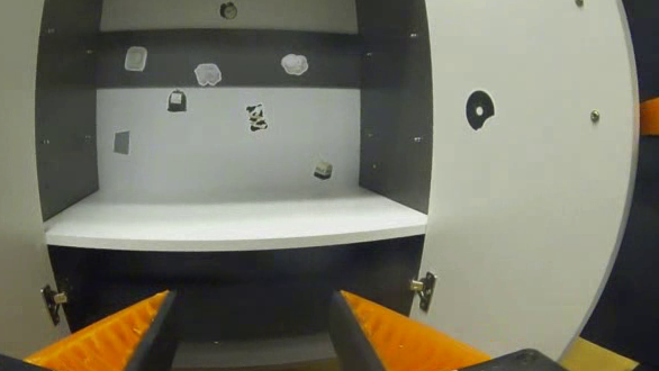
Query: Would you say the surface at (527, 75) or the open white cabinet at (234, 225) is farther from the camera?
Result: open white cabinet at (234, 225)
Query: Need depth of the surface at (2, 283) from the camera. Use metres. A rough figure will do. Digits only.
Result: 0.21
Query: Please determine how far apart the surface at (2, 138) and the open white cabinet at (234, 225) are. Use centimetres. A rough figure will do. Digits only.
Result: 28
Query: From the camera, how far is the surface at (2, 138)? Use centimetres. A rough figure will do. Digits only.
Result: 22
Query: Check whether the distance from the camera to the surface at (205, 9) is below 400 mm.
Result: no
